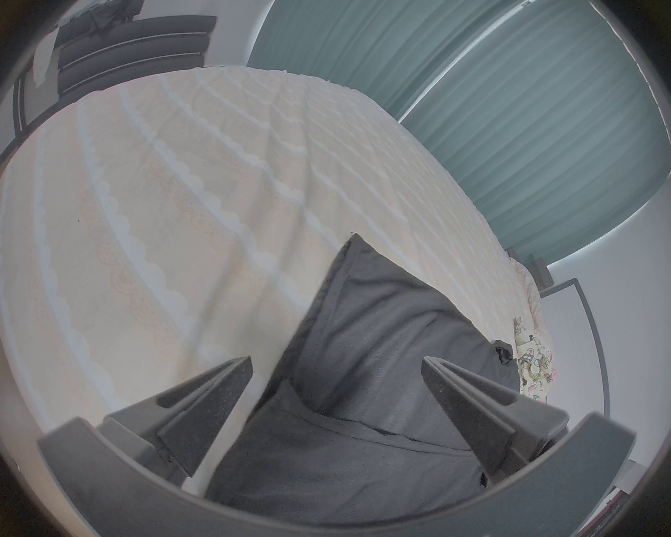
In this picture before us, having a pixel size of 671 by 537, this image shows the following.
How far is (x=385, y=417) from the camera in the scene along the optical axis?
0.138m

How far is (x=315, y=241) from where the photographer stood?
0.190 m

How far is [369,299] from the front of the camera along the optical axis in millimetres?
186

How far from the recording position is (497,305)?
0.454 m

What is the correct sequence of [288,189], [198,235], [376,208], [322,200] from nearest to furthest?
[198,235] → [288,189] → [322,200] → [376,208]

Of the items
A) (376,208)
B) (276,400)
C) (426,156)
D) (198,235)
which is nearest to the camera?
(276,400)

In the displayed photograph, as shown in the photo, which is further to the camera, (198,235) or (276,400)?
(198,235)

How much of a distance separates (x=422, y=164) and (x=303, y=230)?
66.1cm

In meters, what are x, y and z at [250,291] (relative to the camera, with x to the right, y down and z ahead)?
(-0.066, 0.017, 0.136)

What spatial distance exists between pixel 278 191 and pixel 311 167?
0.083 meters

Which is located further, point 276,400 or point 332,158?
point 332,158

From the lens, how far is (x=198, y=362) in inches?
3.82

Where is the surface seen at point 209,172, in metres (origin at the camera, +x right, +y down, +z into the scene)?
(-0.130, -0.100, 0.158)

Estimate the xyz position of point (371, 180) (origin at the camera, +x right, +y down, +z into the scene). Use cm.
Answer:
(6.4, -16.0, 31.7)

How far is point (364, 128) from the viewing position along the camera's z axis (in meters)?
0.468

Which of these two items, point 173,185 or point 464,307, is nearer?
point 173,185

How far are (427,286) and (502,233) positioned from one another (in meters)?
1.712

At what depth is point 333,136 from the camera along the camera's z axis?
0.330 meters

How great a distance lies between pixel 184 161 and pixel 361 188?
0.803 ft

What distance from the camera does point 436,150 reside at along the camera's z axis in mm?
1143

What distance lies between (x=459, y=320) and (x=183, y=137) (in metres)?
0.468

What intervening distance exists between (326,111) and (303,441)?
600 mm

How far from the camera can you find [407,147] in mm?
631
